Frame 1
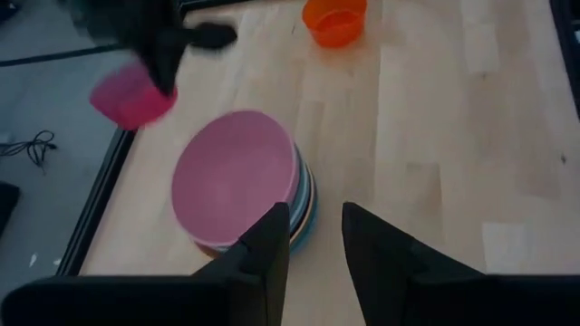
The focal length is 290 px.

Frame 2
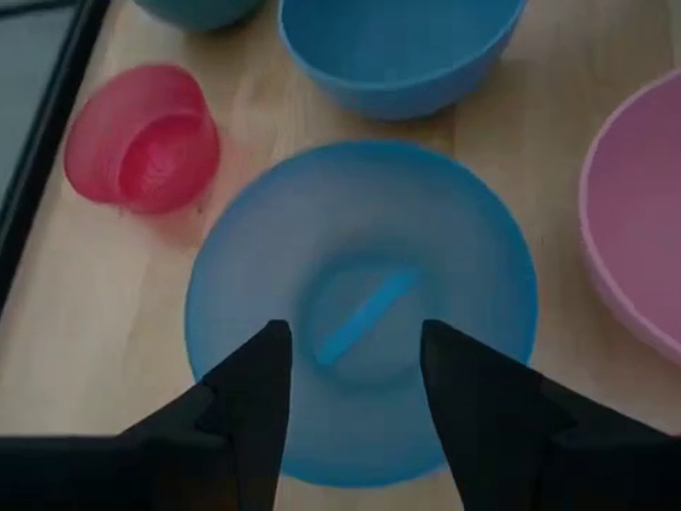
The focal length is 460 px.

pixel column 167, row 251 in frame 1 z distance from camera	18.1 in
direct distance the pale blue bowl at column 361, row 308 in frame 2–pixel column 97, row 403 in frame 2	7.7 in
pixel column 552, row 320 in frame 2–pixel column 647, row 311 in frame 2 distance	1.8 in
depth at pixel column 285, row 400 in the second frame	3.7 in
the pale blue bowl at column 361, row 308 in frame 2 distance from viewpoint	10.9 in
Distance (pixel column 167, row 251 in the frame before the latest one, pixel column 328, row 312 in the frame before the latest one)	10.5 in
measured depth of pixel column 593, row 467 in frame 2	2.1 in
